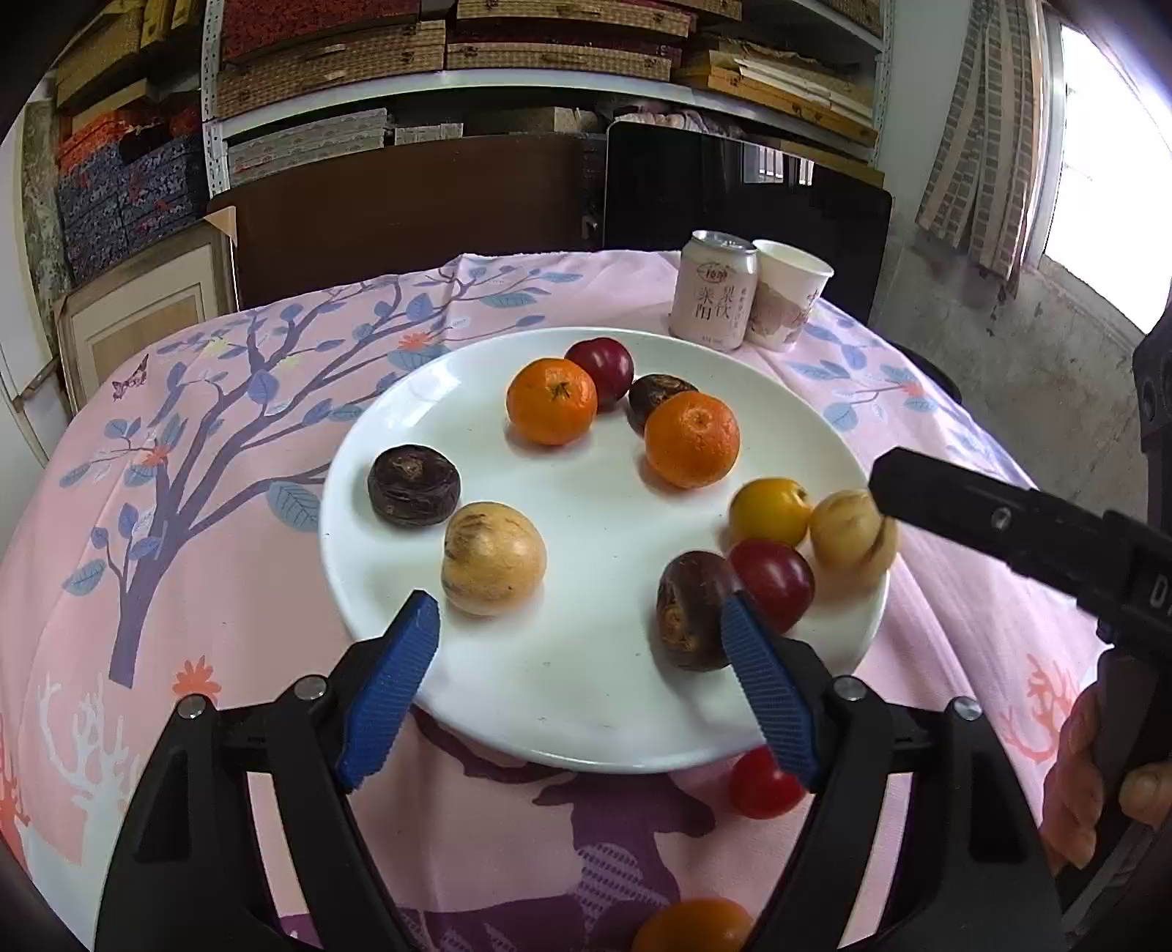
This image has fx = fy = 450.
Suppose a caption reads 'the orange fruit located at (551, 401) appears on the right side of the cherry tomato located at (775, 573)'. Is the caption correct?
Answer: no
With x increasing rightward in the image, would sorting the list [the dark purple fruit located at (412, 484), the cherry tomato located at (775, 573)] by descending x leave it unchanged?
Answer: no
